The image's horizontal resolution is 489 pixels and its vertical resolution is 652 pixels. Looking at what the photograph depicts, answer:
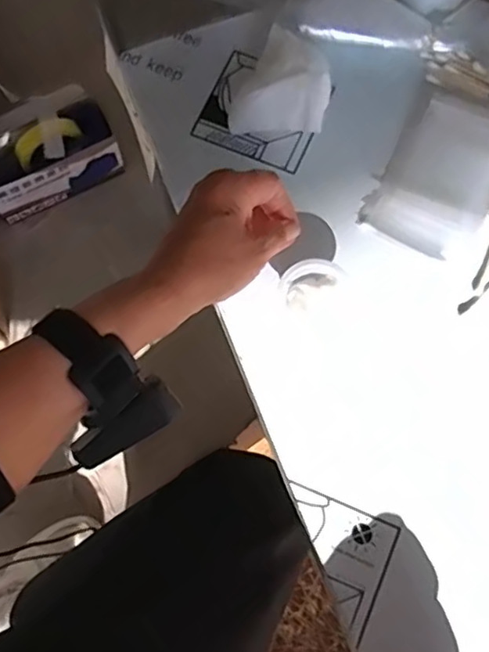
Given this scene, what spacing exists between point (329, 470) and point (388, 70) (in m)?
0.329

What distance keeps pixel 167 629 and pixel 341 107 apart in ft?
1.381

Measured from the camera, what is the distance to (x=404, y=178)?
49.9 centimetres

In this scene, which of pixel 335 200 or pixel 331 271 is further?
pixel 335 200

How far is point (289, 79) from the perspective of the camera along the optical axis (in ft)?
1.577

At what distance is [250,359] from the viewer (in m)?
0.455

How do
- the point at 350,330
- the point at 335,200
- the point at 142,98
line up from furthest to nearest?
the point at 142,98 → the point at 335,200 → the point at 350,330

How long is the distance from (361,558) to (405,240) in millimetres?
238

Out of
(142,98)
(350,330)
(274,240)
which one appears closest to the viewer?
(274,240)

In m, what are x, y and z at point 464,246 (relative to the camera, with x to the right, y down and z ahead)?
(0.169, -0.060, 0.483)

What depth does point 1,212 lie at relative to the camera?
3.095 feet

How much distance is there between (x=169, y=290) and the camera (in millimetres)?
360

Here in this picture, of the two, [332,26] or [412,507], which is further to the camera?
[332,26]

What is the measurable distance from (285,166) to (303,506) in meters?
0.266

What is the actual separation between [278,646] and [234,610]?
1.313 ft

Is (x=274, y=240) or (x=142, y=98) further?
(x=142, y=98)

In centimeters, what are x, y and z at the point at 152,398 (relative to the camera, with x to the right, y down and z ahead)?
(-5.6, 4.5, 37.7)

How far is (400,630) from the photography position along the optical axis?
1.334 ft

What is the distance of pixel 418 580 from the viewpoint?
416 mm

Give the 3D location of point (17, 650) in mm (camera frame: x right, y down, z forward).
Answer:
(-147, 210, 389)

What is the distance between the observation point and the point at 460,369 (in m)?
0.457

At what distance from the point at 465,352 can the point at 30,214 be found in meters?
0.742

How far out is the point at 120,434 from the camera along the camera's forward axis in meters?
0.375
